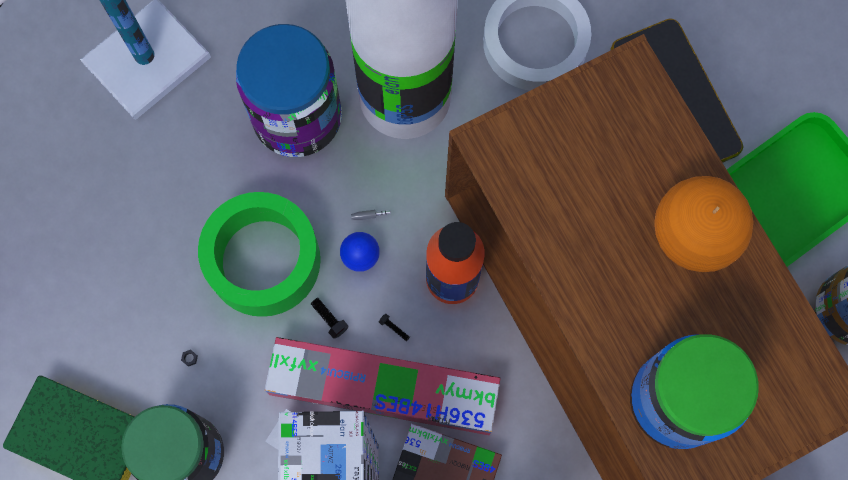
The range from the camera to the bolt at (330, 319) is 1065 millimetres.
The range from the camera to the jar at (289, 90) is 997 millimetres.
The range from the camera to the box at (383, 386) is 1023 millimetres.
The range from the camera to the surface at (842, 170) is 1109 millimetres.
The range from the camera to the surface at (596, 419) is 1049 millimetres.
